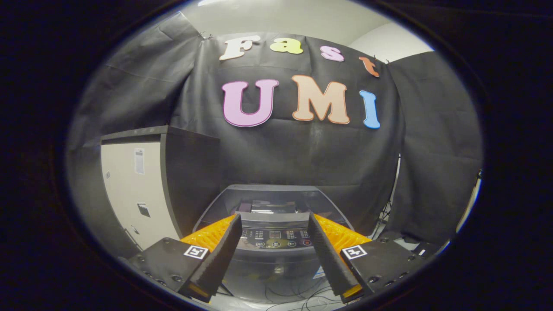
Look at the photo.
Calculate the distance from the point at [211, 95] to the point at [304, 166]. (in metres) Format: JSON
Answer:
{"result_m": 0.666}
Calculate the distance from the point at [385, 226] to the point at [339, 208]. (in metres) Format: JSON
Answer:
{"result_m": 0.603}
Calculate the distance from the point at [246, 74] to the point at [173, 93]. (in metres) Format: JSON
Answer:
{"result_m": 0.454}
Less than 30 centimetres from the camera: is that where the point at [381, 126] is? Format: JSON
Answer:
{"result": false}
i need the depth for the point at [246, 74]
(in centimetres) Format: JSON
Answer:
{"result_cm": 61.5}
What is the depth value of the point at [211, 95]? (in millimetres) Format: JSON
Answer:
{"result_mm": 632}
